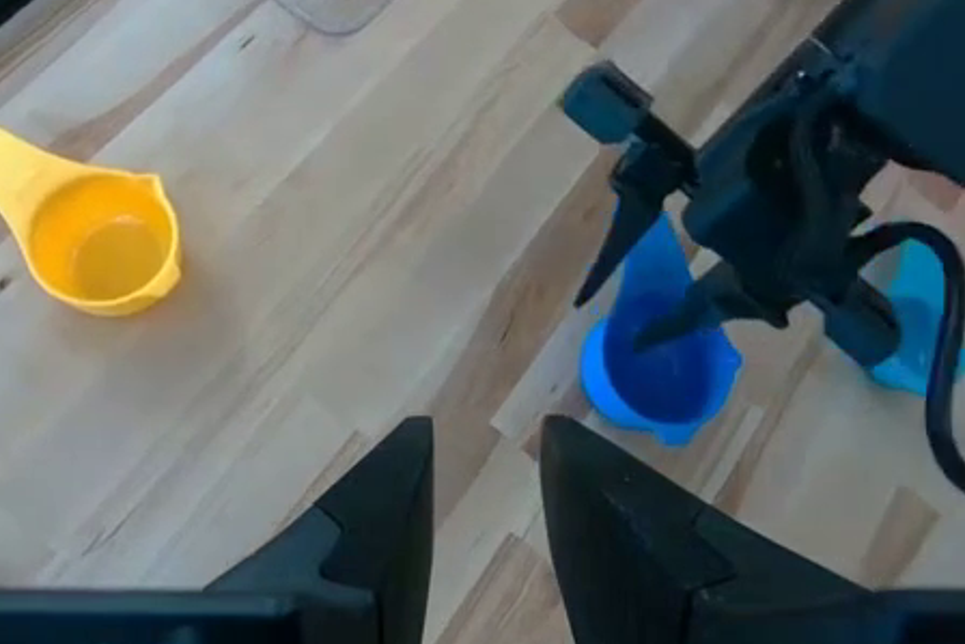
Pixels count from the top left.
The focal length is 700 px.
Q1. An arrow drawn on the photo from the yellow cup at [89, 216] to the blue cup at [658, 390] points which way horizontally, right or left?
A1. Right

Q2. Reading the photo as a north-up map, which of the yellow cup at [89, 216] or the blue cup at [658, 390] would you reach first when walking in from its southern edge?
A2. The blue cup

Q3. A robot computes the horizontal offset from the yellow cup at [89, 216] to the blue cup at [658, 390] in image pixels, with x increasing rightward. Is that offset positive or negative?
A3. Positive

